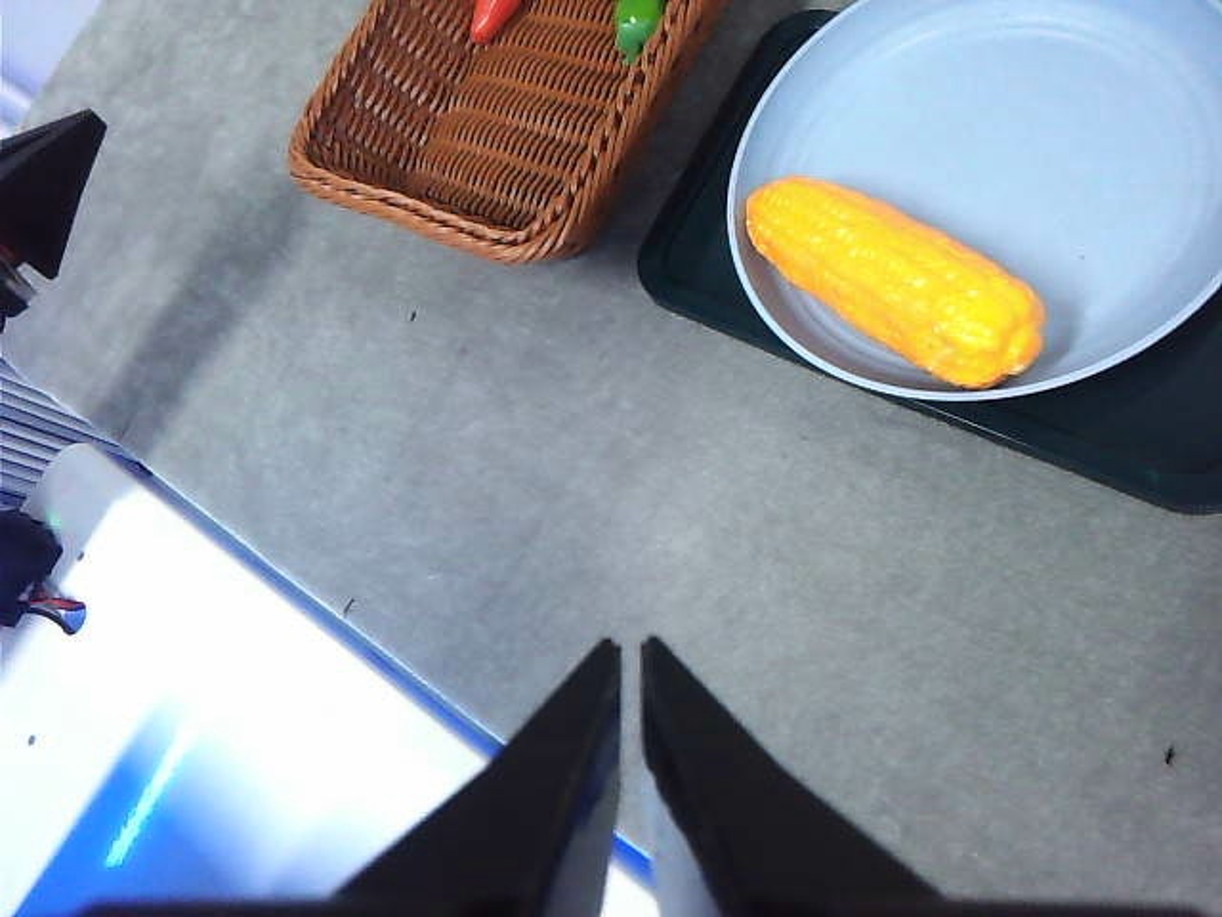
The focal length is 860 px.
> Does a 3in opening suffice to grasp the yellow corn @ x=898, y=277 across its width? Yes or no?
yes
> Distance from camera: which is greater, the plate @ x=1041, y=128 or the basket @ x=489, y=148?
the basket
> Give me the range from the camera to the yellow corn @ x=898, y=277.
31cm
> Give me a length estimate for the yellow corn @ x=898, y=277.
13cm
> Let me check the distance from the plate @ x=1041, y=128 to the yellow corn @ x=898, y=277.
11cm
